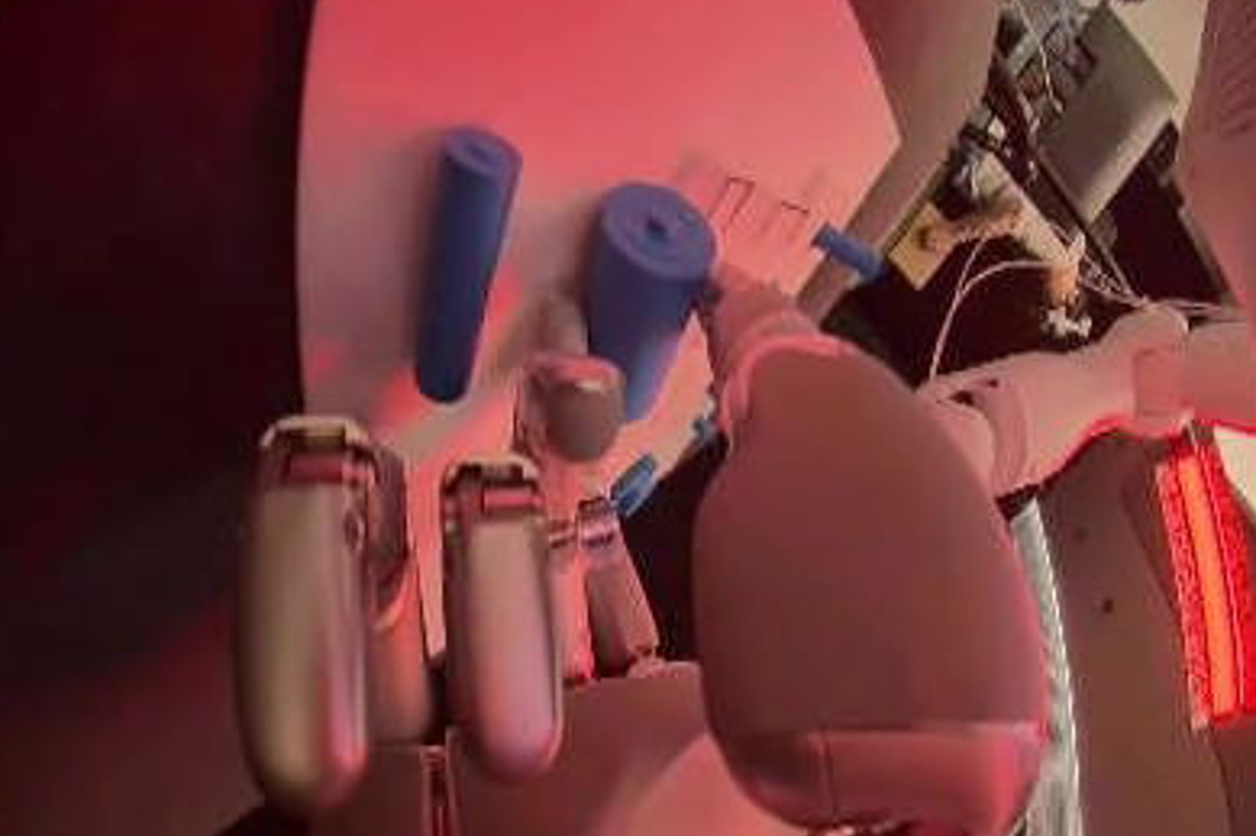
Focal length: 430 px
Query: I'd like the distance from the camera to the longer blue peg @ [466, 256].
Result: 2.8 in
Query: How long is the longer blue peg @ [466, 256] please?
Result: 1.9 in
